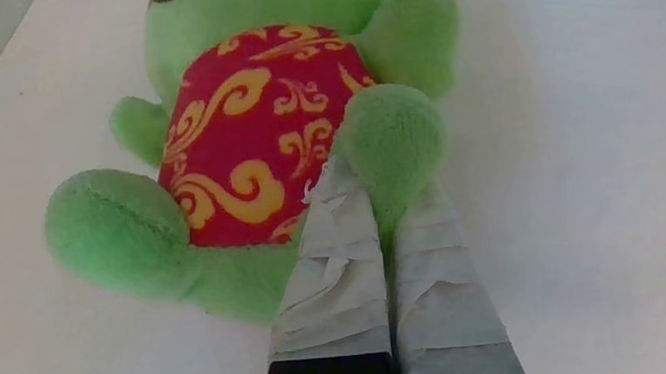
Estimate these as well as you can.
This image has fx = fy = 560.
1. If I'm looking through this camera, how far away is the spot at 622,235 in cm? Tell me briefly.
Somewhere near 19.9 cm.
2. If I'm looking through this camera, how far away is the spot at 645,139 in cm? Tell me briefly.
Somewhere near 21.7 cm.
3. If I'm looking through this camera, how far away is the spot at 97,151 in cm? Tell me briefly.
Somewhere near 23.6 cm.
